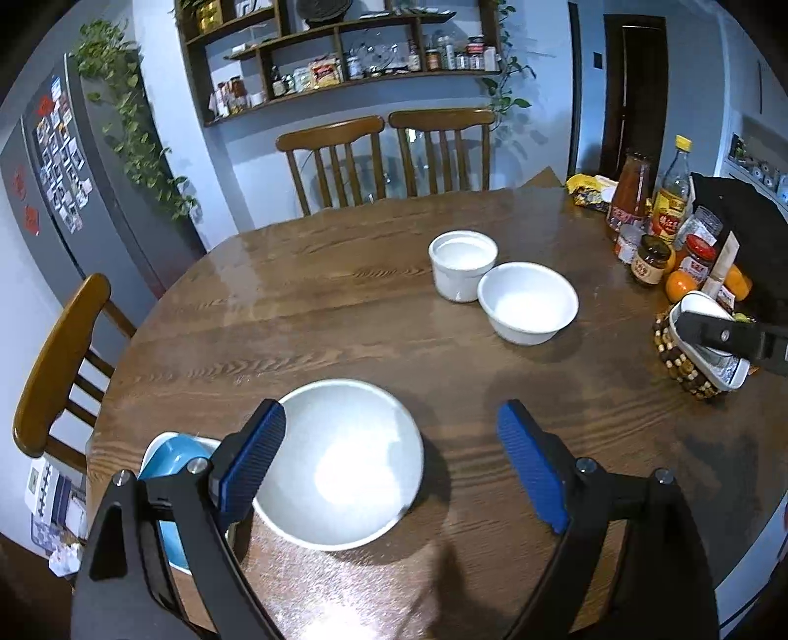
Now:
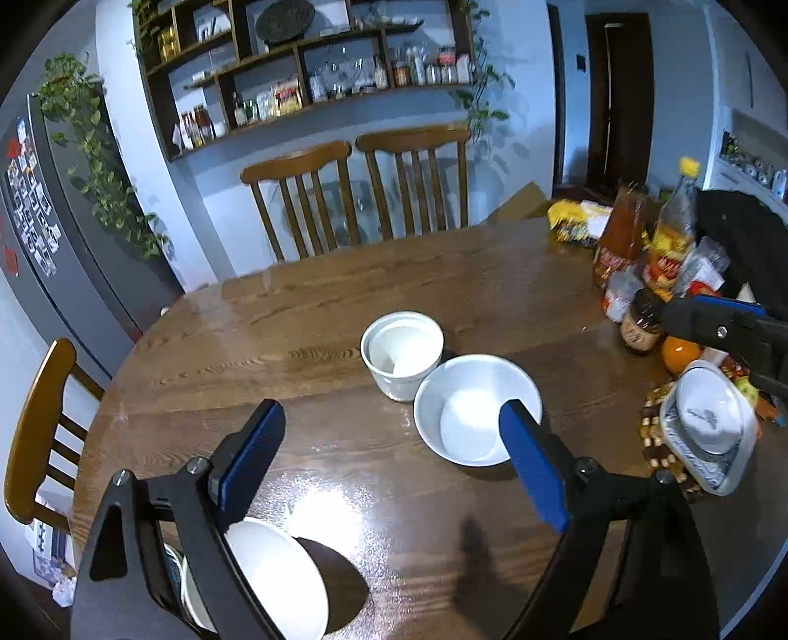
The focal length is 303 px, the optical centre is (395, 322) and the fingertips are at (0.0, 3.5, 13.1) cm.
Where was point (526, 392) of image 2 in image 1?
[564, 293]
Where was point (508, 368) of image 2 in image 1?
[548, 274]
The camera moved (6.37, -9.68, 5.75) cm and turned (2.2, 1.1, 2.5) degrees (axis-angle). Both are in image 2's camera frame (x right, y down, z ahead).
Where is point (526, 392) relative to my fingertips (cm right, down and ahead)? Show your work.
Match in image 1: (564, 293)
Lens distortion: too large to triangulate
Depth ≈ 25.3 cm
Right of the camera ≈ 12.0 cm
Down from the camera ≈ 6.4 cm
Offset = (right, down, depth) - fingertips = (12.0, 6.4, 25.3) - (0.0, 3.5, 13.1) = (12.0, 2.9, 12.2) cm
Between the fingers? no
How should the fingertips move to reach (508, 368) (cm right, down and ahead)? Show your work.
Match in image 1: (548, 274)
Lens distortion: too large to triangulate
Depth ≈ 27.0 cm
Right of the camera ≈ 10.7 cm
Down from the camera ≈ 4.3 cm
Offset = (right, down, depth) - fingertips = (10.7, 4.3, 27.0) - (0.0, 3.5, 13.1) = (10.7, 0.8, 13.9) cm
Between the fingers? no
